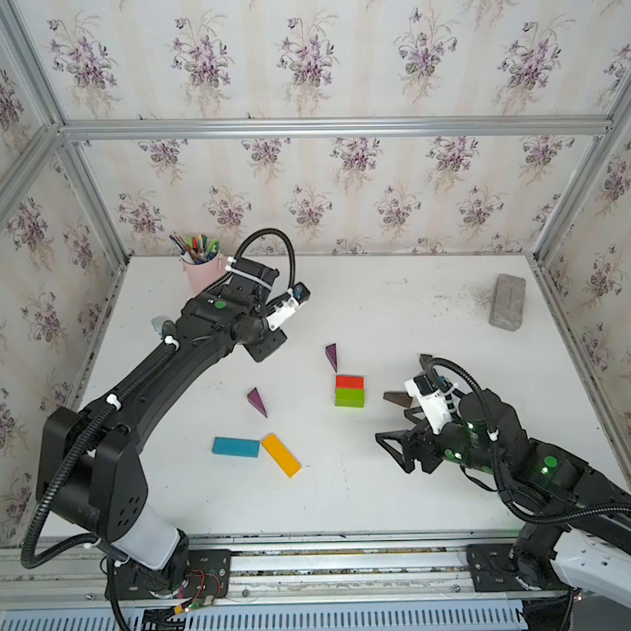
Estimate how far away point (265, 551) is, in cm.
77.5
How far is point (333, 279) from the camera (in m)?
1.179
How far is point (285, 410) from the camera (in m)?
0.936
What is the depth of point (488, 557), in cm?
75.4
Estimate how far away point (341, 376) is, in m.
0.992
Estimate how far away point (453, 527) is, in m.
0.793
